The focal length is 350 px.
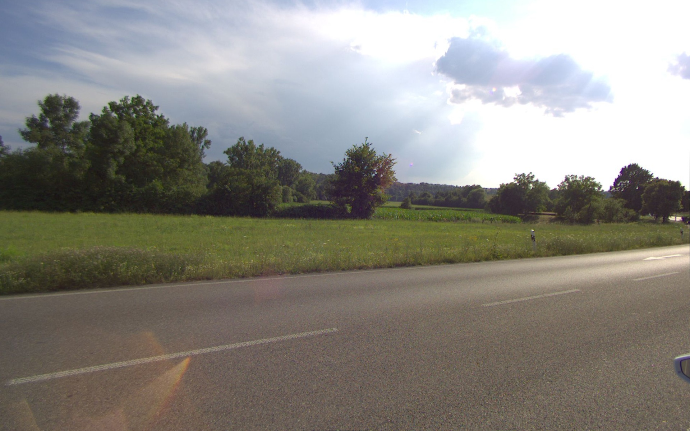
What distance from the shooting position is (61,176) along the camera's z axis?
33.4 meters

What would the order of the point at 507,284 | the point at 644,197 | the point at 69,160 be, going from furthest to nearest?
the point at 644,197
the point at 69,160
the point at 507,284

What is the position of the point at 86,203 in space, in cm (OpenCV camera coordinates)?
(-2445, -128, 3309)

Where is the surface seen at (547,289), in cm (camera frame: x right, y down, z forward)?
(413, 141, 733)

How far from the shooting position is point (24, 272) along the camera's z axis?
6.38 metres

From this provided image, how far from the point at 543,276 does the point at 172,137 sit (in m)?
40.8

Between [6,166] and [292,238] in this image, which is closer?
[292,238]

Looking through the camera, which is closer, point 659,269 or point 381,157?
point 659,269

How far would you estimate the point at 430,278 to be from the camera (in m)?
8.10

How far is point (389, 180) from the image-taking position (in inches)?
1626

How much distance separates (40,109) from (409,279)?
148 ft

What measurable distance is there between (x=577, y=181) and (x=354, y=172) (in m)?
54.4

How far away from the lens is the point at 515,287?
23.7 feet

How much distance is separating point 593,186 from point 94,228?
80411 millimetres

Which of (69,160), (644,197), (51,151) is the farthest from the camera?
(644,197)

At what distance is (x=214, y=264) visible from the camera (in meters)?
8.07

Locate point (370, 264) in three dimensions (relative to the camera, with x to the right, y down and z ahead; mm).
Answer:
(651, 1268, 10045)

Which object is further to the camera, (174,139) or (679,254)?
(174,139)

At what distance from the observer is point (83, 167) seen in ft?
114

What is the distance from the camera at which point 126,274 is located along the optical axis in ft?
23.0

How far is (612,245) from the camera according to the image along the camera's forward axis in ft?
61.8

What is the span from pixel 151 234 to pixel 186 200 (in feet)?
83.7

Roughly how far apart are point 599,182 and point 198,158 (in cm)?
7336
